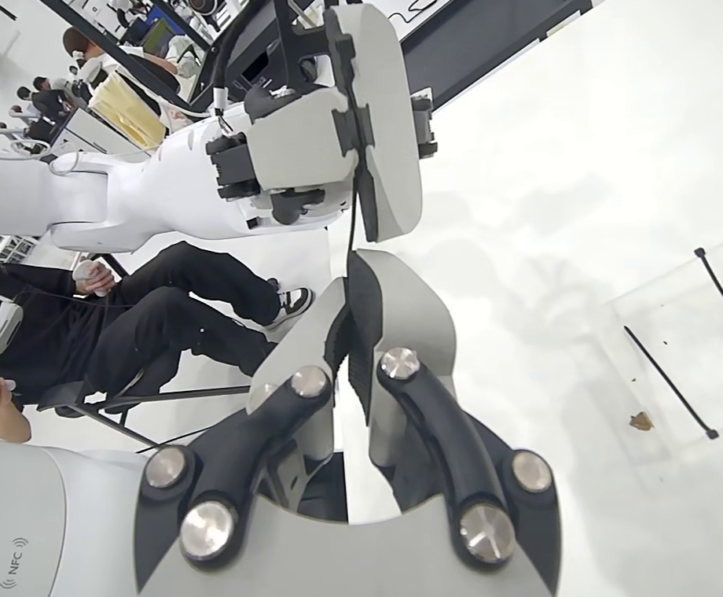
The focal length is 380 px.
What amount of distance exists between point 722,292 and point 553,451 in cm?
15.9

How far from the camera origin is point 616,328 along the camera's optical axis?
0.28 meters

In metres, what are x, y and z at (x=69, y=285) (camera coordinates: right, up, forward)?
(-0.897, 0.029, 1.137)

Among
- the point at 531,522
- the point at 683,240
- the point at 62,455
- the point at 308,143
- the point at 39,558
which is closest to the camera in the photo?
the point at 531,522

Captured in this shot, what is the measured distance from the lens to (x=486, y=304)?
1.128 feet

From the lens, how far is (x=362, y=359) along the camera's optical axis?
0.10 meters

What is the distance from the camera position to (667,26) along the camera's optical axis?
322 millimetres

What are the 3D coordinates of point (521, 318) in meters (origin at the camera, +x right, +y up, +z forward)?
(0.133, -0.019, 0.321)

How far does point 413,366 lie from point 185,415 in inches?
61.04

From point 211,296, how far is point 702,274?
3.584 feet

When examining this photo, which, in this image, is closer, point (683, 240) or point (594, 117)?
point (683, 240)

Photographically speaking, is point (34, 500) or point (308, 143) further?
point (34, 500)

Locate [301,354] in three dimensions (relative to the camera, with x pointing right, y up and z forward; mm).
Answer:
(-15, -14, 93)

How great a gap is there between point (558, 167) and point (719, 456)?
251 millimetres

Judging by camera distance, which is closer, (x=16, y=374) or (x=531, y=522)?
(x=531, y=522)

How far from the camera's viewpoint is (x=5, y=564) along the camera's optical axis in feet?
0.99

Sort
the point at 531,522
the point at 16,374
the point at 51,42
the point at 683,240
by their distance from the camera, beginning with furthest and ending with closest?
the point at 51,42 > the point at 16,374 > the point at 683,240 > the point at 531,522

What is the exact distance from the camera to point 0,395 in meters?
0.93

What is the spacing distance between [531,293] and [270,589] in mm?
310

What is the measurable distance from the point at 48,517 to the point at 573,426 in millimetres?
451

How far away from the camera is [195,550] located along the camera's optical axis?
0.194 ft

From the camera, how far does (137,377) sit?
1030 millimetres

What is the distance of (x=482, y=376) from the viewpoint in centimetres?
32.4
